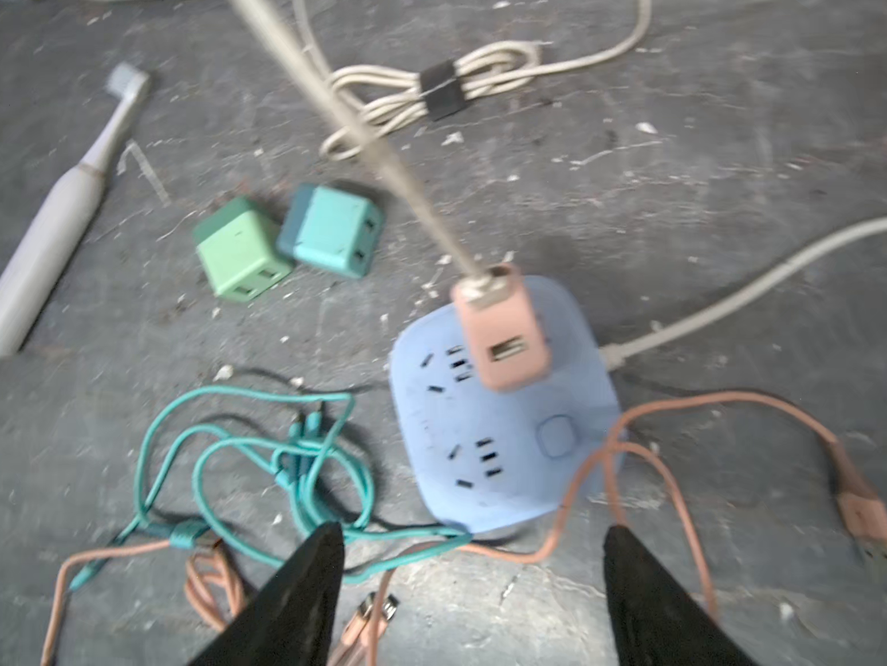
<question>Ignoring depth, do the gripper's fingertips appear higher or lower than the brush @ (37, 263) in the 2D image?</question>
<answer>Lower.</answer>
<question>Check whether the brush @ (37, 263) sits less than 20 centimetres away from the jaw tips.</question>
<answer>No.</answer>
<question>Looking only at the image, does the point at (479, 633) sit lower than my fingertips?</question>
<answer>Yes.</answer>
